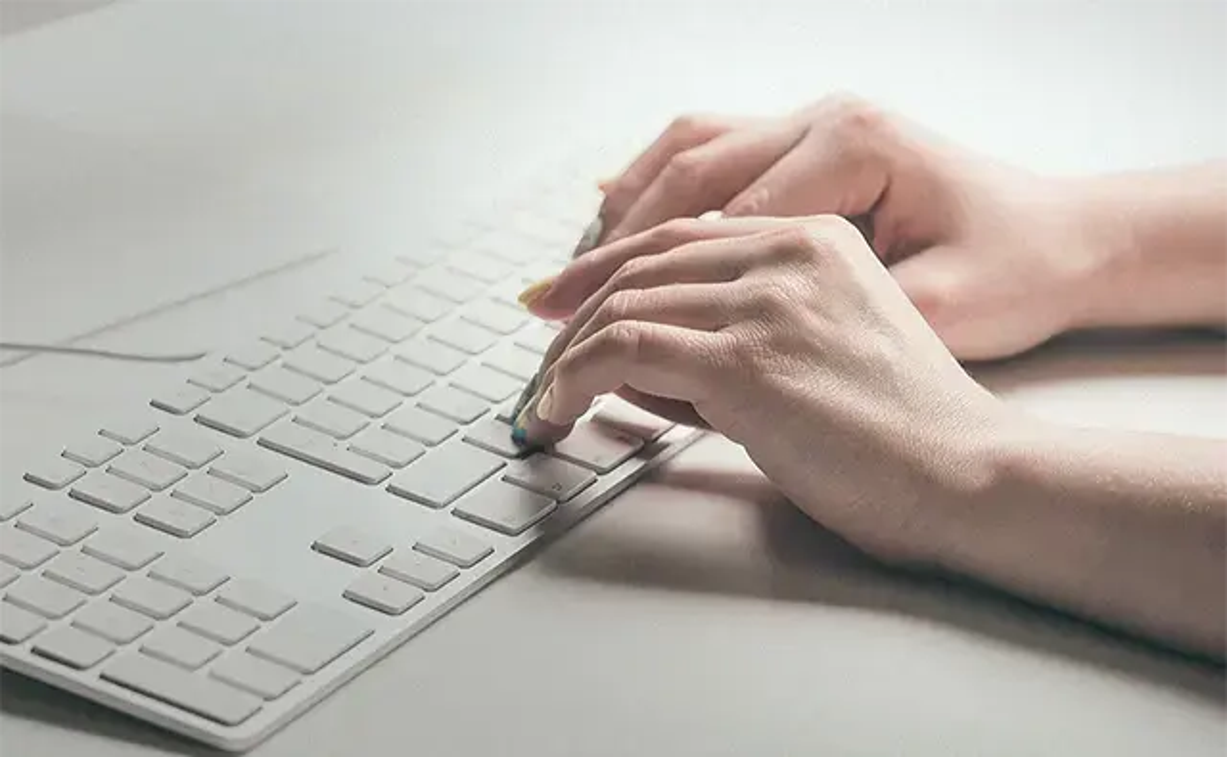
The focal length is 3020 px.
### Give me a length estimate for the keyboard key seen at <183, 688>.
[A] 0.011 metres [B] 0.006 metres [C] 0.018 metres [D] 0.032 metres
D

